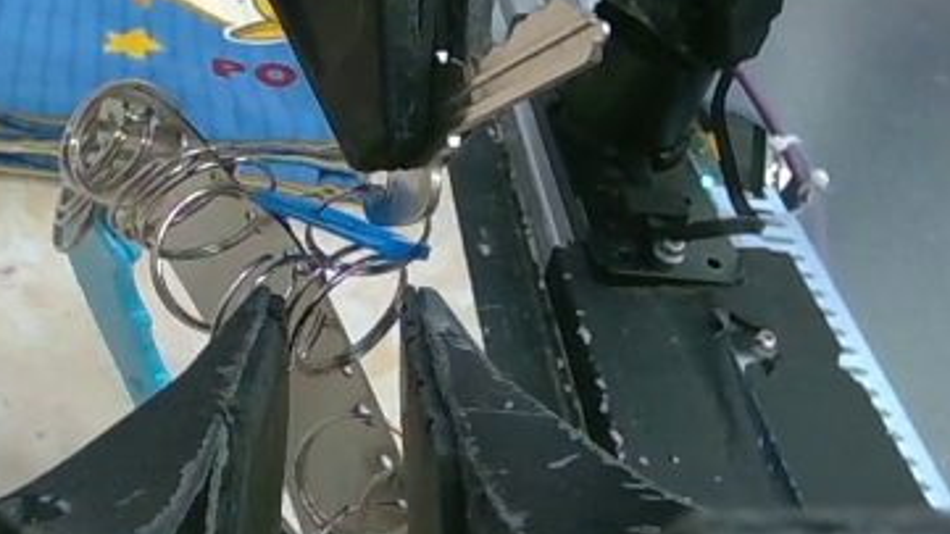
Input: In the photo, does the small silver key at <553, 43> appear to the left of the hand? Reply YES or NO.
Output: NO
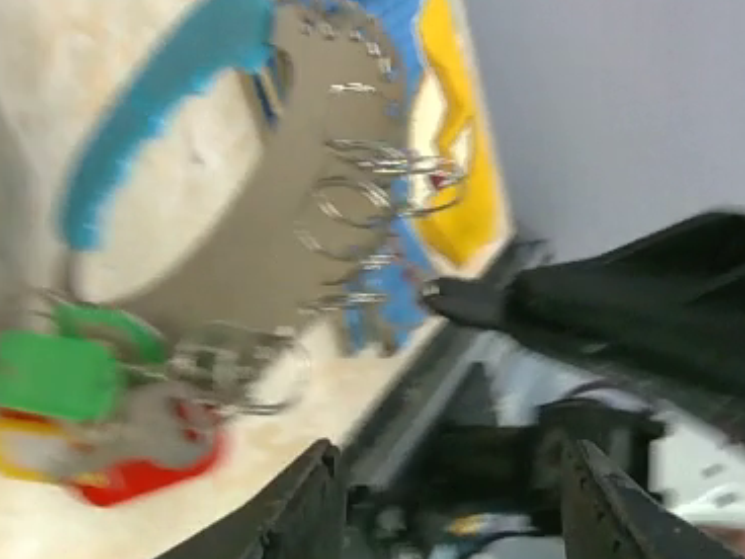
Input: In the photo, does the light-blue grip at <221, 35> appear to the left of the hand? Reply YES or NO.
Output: YES
